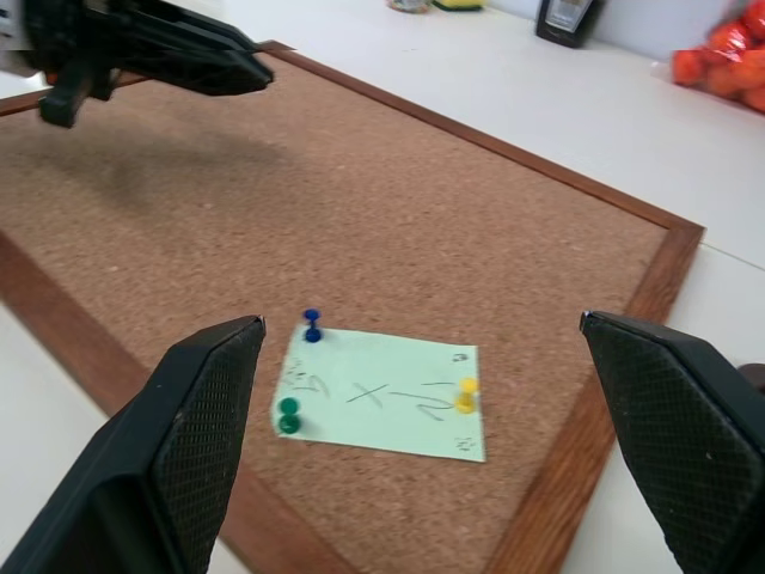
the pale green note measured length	0.075 metres
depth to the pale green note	0.173 metres
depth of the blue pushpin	0.186 metres
